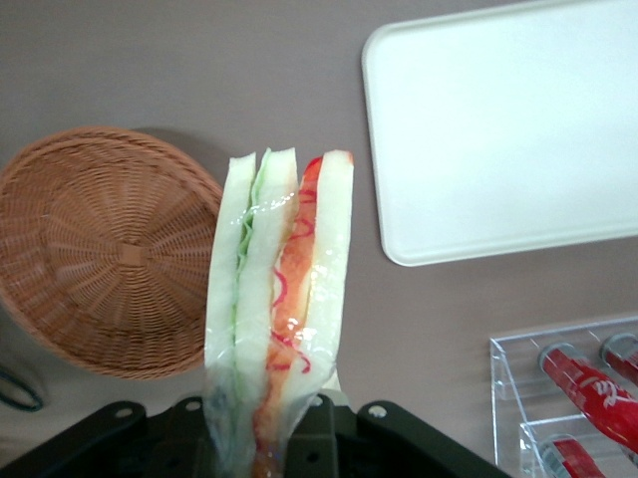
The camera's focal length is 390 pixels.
| depth of the sandwich at pixel column 280, row 300 (centimeters) | 11.4 |
| depth of the point at column 90, row 135 (centimeters) | 38.0 |
| depth of the point at column 3, row 272 (centimeters) | 42.6 |
| depth of the point at column 132, row 336 (centimeters) | 49.2 |
| depth of the point at column 144, row 93 (centimeters) | 42.0 |
| depth of the point at column 215, row 249 (centimeters) | 12.6 |
